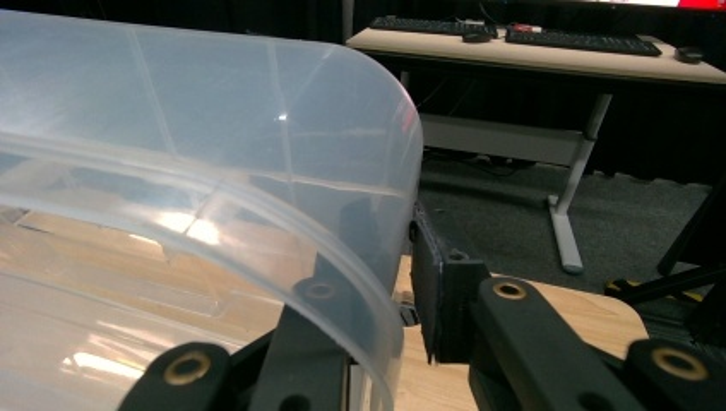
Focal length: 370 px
Estimate the distance from the camera to the point at column 709, row 266. No need to be exact.
Answer:
42 inches.
please estimate depth for the point at column 649, row 185
No need to be exact.
Answer:
76 inches.
Who is nearer to the camera, the point at column 577, row 131 or the point at column 694, row 235?
Answer:
The point at column 694, row 235.
From the viewpoint of this shot, is the point at column 617, row 252 under 100 inches away? (yes/no)
Answer:
Yes.
